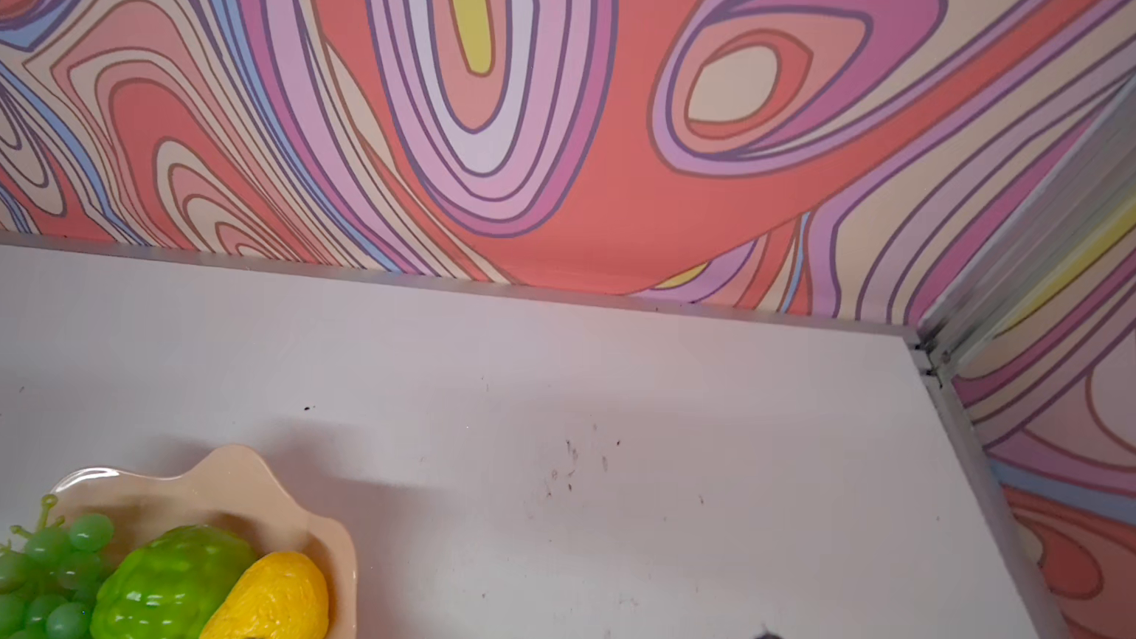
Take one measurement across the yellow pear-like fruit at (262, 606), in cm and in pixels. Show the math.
Physical size ~ 5.5 cm
Edges: (219, 607), (328, 606)
Size in pixels = sqrt((328 - 219)**2 + (607 - 606)**2) = 109 px
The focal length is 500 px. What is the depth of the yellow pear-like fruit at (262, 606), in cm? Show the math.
Depth = focal length * physical size / size in pixels = 500 * 5.5 / 109 = 25.2 cm
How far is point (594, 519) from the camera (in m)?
0.358
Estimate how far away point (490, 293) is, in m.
0.508
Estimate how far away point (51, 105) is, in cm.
45.9
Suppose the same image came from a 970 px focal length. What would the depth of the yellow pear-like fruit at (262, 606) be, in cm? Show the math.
Depth = focal length * physical size / size in pixels = 970 * 5.5 / 109 = 48.9 cm
